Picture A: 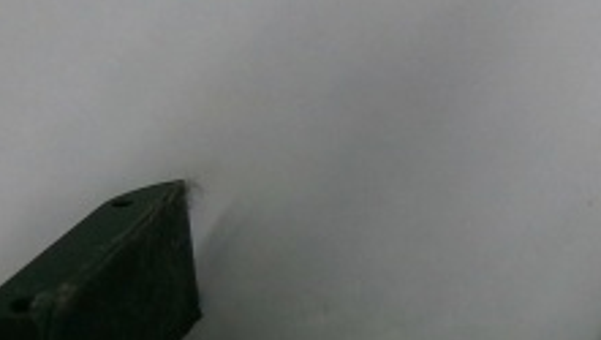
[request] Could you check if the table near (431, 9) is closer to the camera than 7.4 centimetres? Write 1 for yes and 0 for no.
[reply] 0
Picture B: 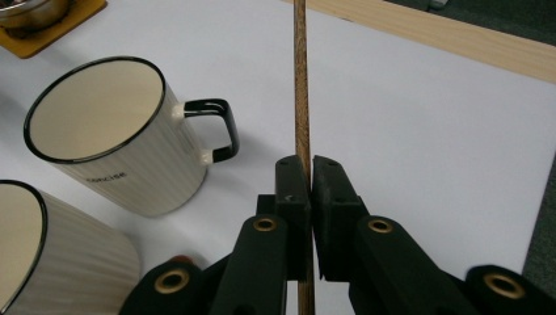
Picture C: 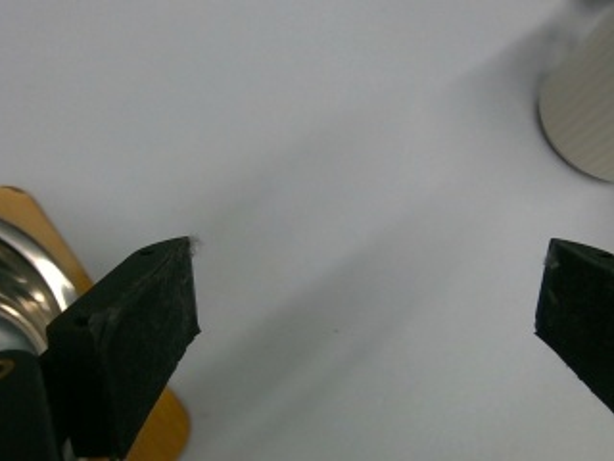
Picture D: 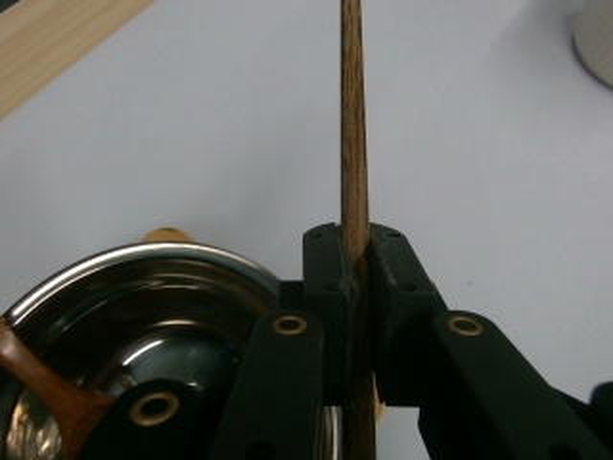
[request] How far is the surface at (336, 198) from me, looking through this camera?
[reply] Estimated at 22.9 centimetres.
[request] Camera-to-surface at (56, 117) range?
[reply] Looks like 23.9 centimetres.
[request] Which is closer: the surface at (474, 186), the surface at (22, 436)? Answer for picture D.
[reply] The surface at (22, 436), it seems.
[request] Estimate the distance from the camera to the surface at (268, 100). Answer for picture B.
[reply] Maybe 29.5 centimetres.
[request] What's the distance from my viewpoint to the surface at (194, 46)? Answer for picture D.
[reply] 26.3 centimetres, roughly.
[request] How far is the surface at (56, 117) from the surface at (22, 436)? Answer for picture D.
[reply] Straight line: 16.9 centimetres.
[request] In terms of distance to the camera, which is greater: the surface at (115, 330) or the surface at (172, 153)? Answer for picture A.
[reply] The surface at (172, 153) sits farther back.
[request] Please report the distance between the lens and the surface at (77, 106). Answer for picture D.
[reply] It's about 24.3 centimetres away.
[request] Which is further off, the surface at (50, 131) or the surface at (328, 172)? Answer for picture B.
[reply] My answer is the surface at (50, 131).
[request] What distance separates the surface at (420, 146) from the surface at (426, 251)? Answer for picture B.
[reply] About 9.2 centimetres, straight-line.
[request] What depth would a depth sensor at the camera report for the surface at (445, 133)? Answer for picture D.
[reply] 24.8 centimetres from the camera.
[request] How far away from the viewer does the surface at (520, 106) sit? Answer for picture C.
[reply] About 25.4 centimetres.
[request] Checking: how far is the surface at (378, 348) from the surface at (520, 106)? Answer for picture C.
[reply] That's roughly 17.8 centimetres.
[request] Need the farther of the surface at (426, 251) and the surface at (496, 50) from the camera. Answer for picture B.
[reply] The surface at (496, 50) lies farther out.
